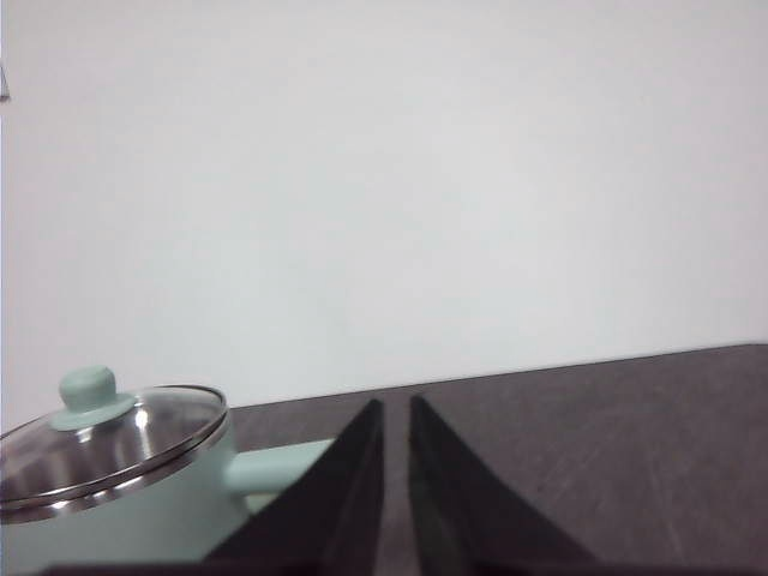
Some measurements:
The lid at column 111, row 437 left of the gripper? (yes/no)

yes

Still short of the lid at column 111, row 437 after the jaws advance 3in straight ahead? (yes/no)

yes

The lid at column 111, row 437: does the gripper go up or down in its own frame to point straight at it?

down

